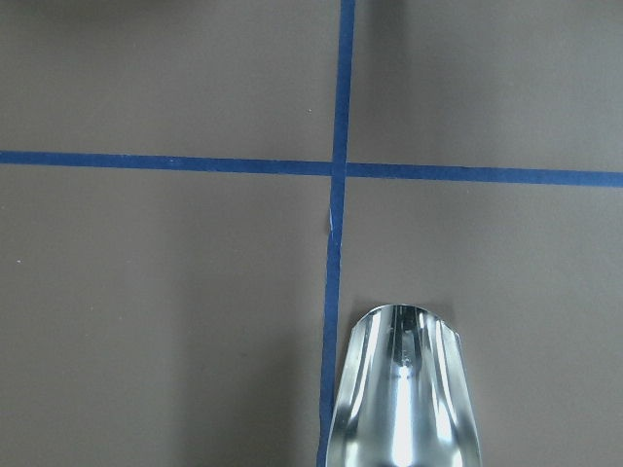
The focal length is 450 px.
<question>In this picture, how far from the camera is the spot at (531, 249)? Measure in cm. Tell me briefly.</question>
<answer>About 30.9 centimetres from the camera.</answer>
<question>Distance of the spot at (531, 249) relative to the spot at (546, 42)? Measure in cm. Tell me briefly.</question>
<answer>Estimated: 14.1 centimetres.</answer>
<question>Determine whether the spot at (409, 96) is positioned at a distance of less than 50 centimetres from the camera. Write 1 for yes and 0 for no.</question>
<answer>1</answer>
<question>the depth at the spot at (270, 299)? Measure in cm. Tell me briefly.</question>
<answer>Maybe 32.7 centimetres.</answer>
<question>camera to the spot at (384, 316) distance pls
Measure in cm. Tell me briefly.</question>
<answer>Somewhere near 31.2 centimetres.</answer>
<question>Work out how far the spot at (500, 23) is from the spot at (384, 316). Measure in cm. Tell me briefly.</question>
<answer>That's roughly 21.6 centimetres.</answer>
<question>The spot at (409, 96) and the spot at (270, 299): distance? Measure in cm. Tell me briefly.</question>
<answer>Looks like 17.4 centimetres.</answer>
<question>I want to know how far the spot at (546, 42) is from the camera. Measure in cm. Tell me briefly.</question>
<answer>About 30.5 centimetres.</answer>
